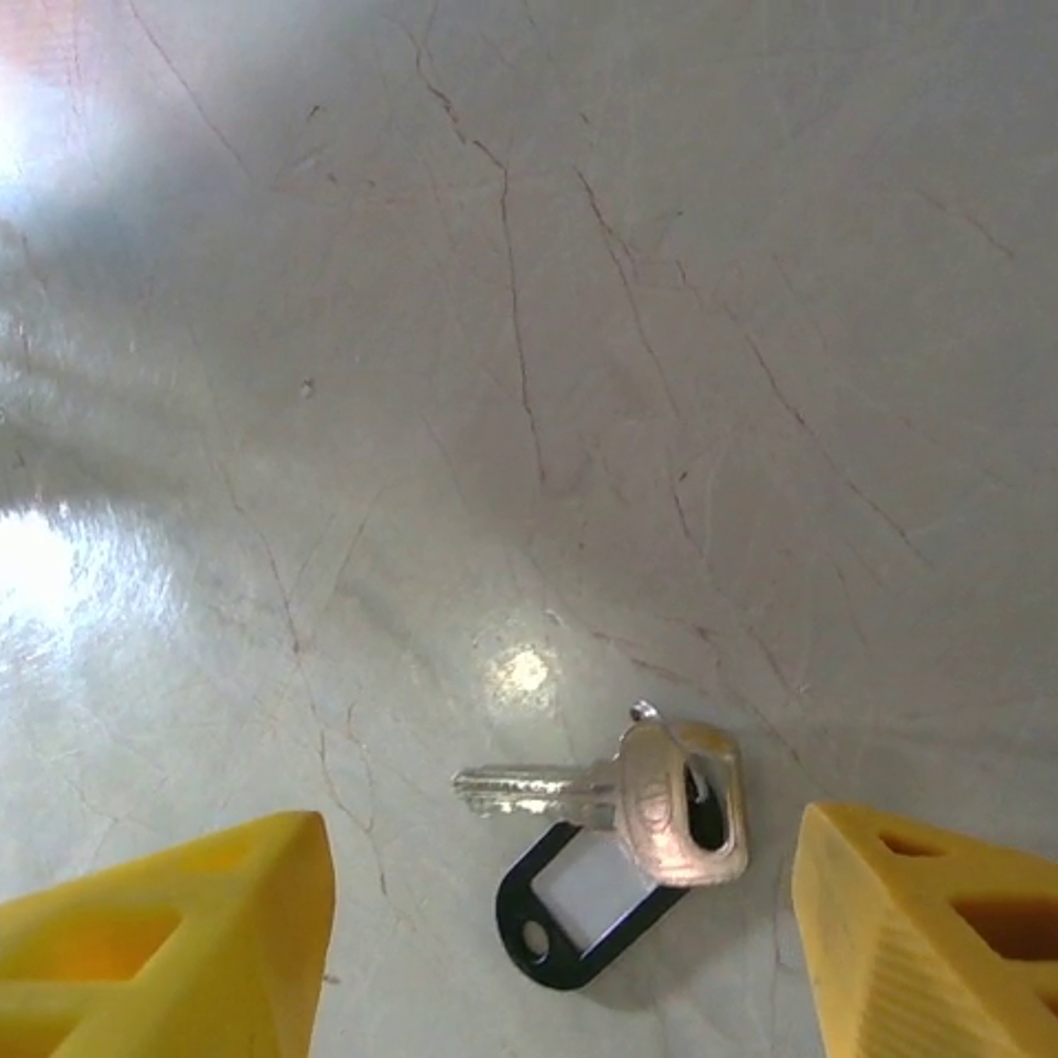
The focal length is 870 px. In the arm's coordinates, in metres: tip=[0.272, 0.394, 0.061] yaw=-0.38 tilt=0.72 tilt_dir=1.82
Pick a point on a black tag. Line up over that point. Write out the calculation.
Black tag: at (569, 900)
Going straight down, the gripper lands at: (692, 789)
Offset right in the picture: about -0.024 m
Offset up in the picture: about -0.020 m
Picture right, in the arm's axes = (cos(yaw), sin(yaw)) = (cos(-0.38), sin(-0.38)) = (0.929, -0.371)
Picture up, in the arm's axes = (-sin(yaw), cos(yaw)) = (0.371, 0.929)
Move = offset right * picture right + offset up * picture up = -0.024 * (0.929, -0.371) + (-0.020) * (0.371, 0.929) = (-0.030, -0.010) m
Goal = tip + move = (0.272, 0.394) + (-0.030, -0.010) = (0.242, 0.384) m
Distance to move = sqrt((-0.030)^2 + (-0.010)^2) = 0.032 m
Lined up already (within 0.02 m)? 0.032 >= 0.02, so no
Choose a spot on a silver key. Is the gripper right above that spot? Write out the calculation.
Silver key: at (629, 794)
Going straight down, the gripper lands at: (692, 789)
Offset right in the picture: about -0.011 m
Offset up in the picture: about -0.002 m
Picture right, in the arm's axes = (cos(yaw), sin(yaw)) = (cos(-0.38), sin(-0.38)) = (0.929, -0.371)
Picture up, in the arm's axes = (-sin(yaw), cos(yaw)) = (0.371, 0.929)
Move = offset right * picture right + offset up * picture up = -0.011 * (0.929, -0.371) + (-0.002) * (0.371, 0.929) = (-0.011, 0.002) m
Goal = tip + move = (0.272, 0.394) + (-0.011, 0.002) = (0.261, 0.396) m
Distance to move = sqrt((-0.011)^2 + 0.002^2) = 0.011 m
Lined up (within 0.02 m)? 0.011 < 0.02, so yes
